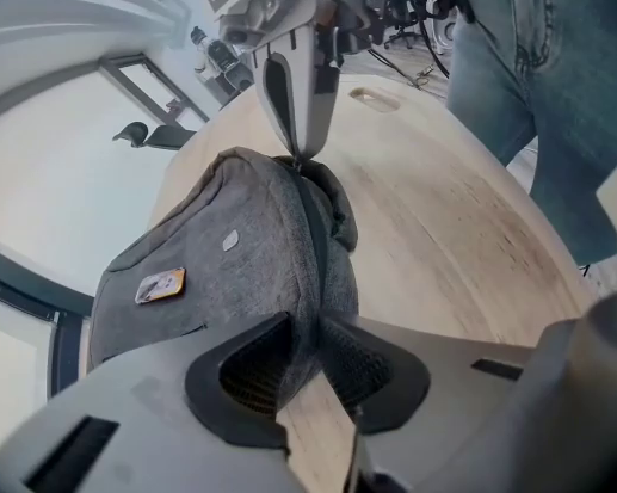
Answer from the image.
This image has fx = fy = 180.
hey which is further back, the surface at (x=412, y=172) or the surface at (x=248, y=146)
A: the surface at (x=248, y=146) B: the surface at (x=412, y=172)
A
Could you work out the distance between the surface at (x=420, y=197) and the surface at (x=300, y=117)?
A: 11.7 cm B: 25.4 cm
A
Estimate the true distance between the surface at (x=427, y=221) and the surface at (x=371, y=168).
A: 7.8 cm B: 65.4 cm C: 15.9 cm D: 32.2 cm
A
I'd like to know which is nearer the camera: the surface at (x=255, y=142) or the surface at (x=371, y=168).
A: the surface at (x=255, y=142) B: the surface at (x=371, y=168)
B
